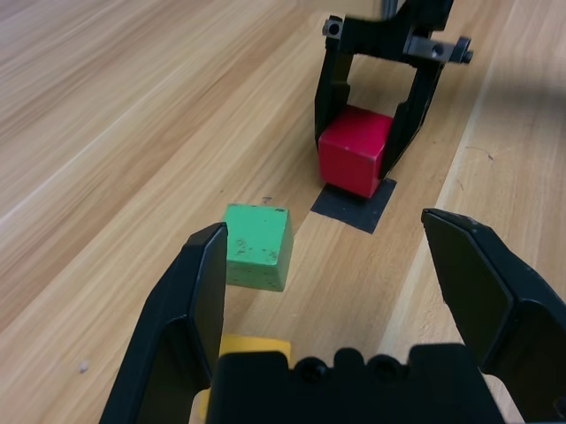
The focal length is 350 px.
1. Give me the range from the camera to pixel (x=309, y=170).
Around 28.5 cm
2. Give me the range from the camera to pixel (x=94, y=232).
Around 26.3 cm
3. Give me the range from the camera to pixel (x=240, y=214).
Around 22.4 cm
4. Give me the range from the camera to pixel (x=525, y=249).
Around 22.9 cm
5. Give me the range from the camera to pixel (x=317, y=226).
Around 25.4 cm
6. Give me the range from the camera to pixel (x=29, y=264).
Around 25.0 cm
